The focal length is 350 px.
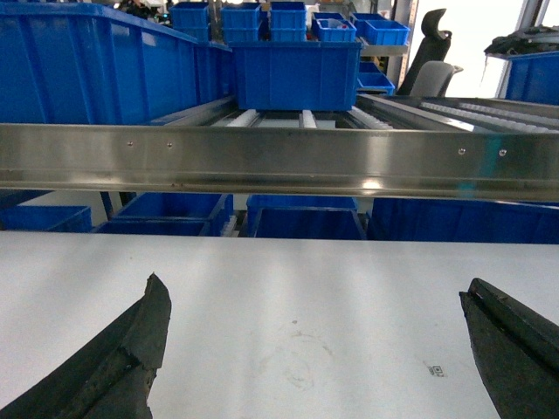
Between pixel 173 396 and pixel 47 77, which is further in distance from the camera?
pixel 47 77

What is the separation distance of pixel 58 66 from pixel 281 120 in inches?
22.26

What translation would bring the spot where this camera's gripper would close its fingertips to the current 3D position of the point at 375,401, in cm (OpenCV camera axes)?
(7.6, 15.7, 23.8)

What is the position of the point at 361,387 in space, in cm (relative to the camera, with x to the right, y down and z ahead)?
(7.4, 17.2, 35.0)

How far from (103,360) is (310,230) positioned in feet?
3.926

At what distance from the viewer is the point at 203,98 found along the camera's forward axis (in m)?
0.935

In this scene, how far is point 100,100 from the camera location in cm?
49.3

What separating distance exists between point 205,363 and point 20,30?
1.577ft

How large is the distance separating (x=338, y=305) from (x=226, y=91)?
0.823m

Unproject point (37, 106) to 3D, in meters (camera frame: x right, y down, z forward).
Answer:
(-0.358, -0.159, 0.498)

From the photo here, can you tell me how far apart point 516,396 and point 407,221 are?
82.8 centimetres

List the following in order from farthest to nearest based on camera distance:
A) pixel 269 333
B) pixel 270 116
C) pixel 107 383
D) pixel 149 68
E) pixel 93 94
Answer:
1. pixel 270 116
2. pixel 149 68
3. pixel 93 94
4. pixel 269 333
5. pixel 107 383

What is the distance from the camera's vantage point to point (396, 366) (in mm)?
371

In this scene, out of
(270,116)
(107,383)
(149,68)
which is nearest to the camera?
(107,383)

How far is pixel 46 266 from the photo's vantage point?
20.26 inches

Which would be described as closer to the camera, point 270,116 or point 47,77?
point 47,77

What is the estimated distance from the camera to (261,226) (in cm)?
123.1

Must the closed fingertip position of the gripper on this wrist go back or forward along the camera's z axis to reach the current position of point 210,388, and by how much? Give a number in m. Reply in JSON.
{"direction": "forward", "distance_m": 0.246}

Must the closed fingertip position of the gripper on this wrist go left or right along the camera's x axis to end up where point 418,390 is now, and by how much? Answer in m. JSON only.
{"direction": "right", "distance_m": 0.122}

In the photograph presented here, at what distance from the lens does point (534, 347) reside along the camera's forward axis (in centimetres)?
7.7

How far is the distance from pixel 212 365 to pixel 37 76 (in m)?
0.454

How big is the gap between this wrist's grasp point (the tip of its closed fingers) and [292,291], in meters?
0.379

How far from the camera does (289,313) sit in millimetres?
435

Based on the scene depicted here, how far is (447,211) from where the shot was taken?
2.745ft

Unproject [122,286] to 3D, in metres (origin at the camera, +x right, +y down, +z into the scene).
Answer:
(-0.226, 0.096, 0.479)

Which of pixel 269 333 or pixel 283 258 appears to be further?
pixel 283 258

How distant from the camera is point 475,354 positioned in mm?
93
